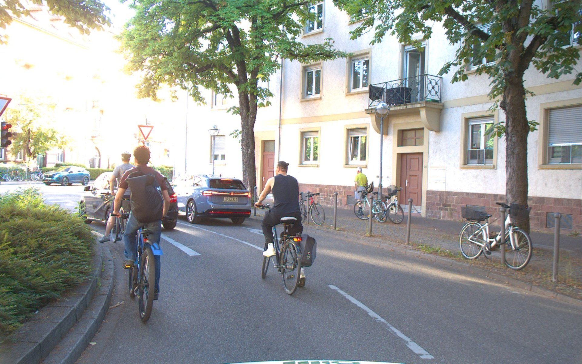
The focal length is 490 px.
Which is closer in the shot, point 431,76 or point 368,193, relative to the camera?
point 368,193

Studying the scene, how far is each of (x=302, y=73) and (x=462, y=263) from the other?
16.4m

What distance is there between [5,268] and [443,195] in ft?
49.7

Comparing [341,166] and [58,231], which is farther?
[341,166]

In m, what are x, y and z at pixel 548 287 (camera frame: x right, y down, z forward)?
(3.72, 1.52, 7.21)

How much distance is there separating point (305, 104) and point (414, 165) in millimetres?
7020

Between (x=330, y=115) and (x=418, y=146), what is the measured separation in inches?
209

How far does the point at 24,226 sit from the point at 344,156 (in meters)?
16.8

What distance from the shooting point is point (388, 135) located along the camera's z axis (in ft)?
65.1

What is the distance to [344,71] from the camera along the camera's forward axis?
22.0 metres

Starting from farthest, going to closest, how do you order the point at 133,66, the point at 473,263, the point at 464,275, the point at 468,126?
1. the point at 133,66
2. the point at 468,126
3. the point at 473,263
4. the point at 464,275

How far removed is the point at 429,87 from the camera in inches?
715

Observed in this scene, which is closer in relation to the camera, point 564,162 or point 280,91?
point 564,162

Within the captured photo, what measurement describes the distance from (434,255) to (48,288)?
740 cm

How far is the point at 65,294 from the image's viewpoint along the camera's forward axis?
5.10 metres

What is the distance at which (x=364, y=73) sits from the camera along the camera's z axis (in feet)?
70.0

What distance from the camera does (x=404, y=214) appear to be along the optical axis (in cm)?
1585

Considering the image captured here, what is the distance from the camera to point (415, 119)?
1869cm

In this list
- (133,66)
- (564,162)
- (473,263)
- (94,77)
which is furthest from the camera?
(94,77)

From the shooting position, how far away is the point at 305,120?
23756mm

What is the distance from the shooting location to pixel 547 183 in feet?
45.7

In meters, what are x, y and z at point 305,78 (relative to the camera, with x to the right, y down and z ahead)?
(0.46, -4.72, 24.02)

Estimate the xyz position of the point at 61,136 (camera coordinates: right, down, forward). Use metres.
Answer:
(-22.88, -3.99, 47.78)
